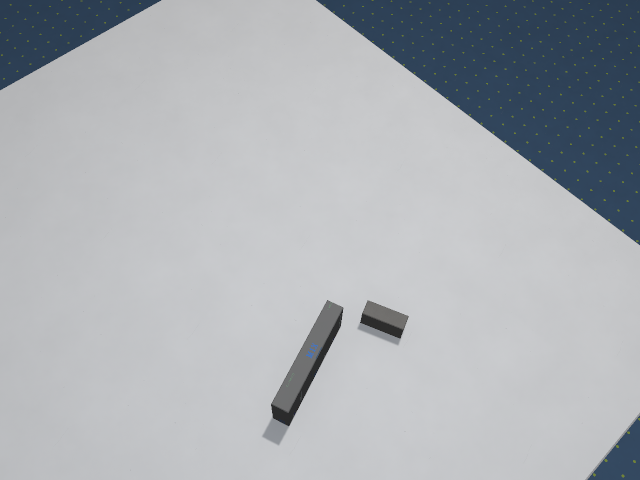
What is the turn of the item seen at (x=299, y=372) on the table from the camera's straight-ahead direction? 24°.
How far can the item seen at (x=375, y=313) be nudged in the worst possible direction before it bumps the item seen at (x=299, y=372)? 23 millimetres.
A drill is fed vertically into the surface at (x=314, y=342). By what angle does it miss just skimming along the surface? 90°.
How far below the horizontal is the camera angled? 60°.
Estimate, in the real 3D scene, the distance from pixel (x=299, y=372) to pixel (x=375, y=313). 120 millimetres.
